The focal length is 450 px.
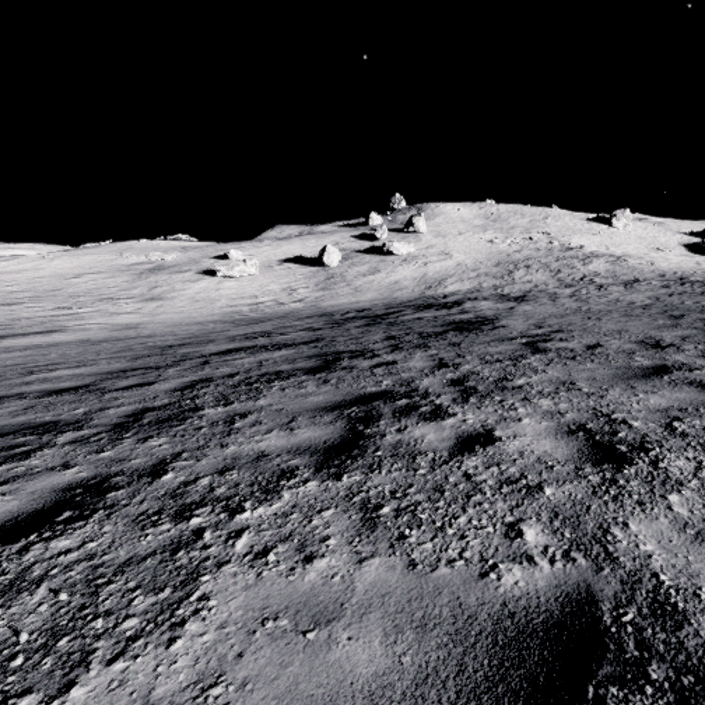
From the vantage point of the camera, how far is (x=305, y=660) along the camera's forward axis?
177cm

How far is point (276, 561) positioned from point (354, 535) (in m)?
0.46

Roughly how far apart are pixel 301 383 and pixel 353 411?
1886 millimetres

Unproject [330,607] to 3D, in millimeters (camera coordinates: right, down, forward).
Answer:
(-91, 1131, 2043)

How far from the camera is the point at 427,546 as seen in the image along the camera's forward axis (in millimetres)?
2446

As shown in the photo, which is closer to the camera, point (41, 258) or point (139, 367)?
point (139, 367)

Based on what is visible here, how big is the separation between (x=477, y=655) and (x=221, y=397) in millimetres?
5085

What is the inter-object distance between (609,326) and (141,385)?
1064cm

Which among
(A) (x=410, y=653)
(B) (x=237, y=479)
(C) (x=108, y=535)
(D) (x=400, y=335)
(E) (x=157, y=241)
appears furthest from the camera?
(E) (x=157, y=241)

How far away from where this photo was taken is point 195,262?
150 ft

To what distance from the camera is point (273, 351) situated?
10.6m

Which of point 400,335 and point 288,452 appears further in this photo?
point 400,335

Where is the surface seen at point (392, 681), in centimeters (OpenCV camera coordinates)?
(15, 118, 165)

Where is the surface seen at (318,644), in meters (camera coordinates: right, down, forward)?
(-0.13, 1.16, 1.85)

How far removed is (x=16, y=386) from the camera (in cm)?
815

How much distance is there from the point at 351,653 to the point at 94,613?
1.22 meters

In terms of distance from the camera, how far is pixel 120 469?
3.86 metres

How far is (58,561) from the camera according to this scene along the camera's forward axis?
2565mm

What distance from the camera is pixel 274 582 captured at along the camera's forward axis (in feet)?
7.37

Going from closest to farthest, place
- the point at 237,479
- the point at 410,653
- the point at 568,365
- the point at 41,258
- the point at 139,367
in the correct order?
the point at 410,653
the point at 237,479
the point at 568,365
the point at 139,367
the point at 41,258

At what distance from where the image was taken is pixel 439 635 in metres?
1.84

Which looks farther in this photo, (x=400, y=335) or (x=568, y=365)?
(x=400, y=335)

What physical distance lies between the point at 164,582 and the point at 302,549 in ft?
2.28
